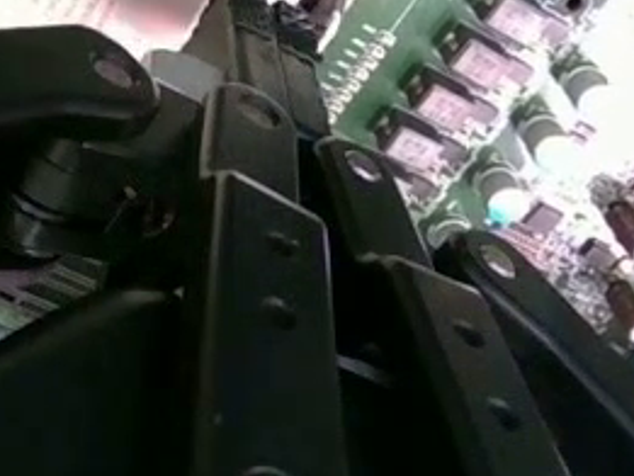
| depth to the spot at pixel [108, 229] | 109 mm |
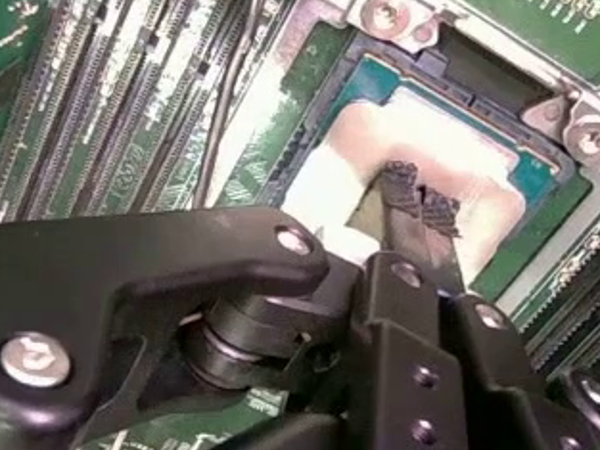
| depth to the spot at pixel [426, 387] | 88 mm |
